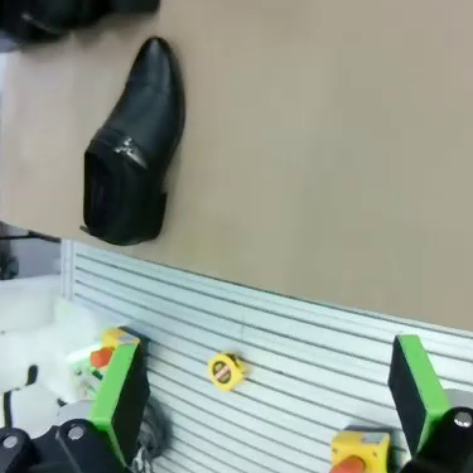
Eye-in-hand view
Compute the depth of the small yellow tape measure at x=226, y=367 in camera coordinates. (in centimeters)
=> 70.2
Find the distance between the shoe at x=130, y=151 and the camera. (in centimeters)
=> 52.5
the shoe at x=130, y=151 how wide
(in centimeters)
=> 9.9
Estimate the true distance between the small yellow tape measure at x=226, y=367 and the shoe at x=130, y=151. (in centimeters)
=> 37.7
